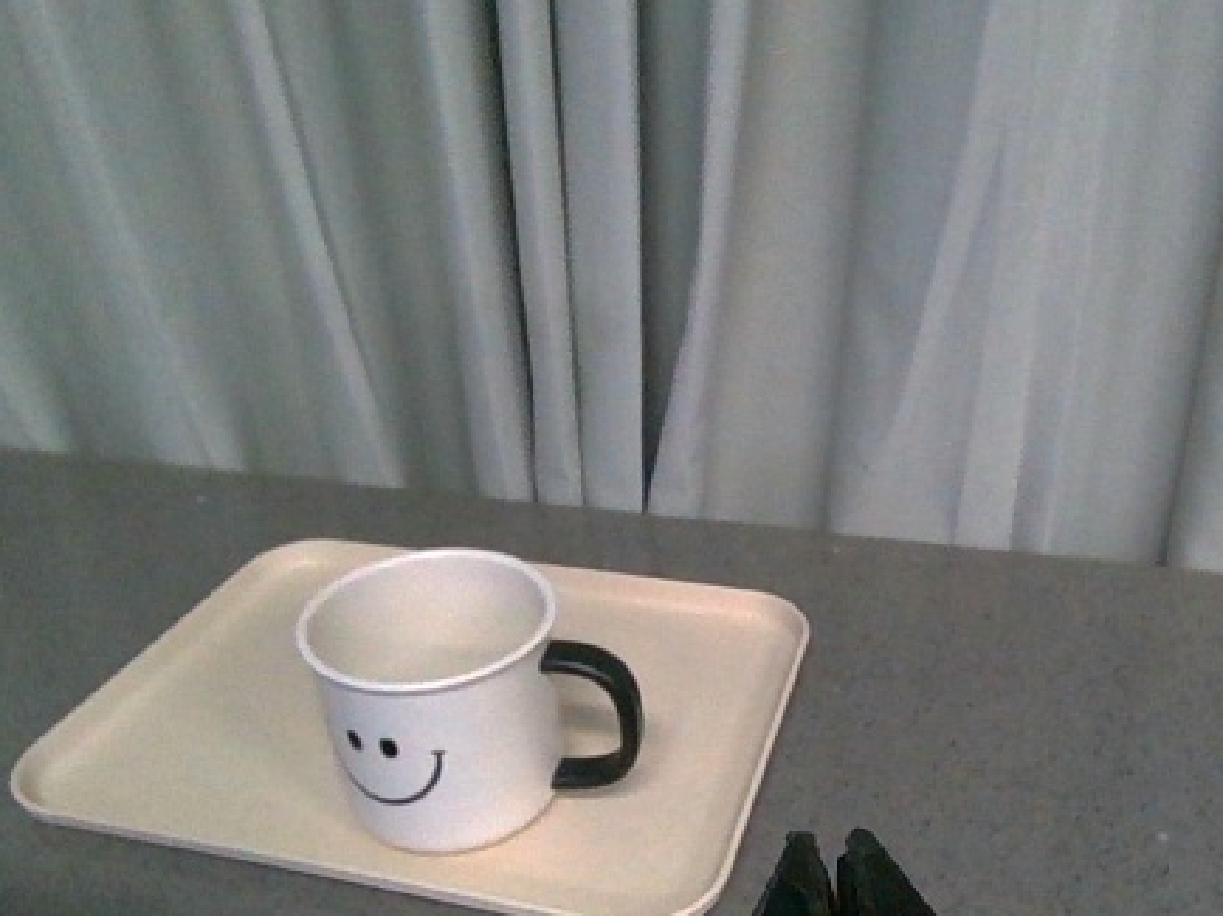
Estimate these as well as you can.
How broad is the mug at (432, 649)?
0.099 metres
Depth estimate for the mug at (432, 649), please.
0.459 metres
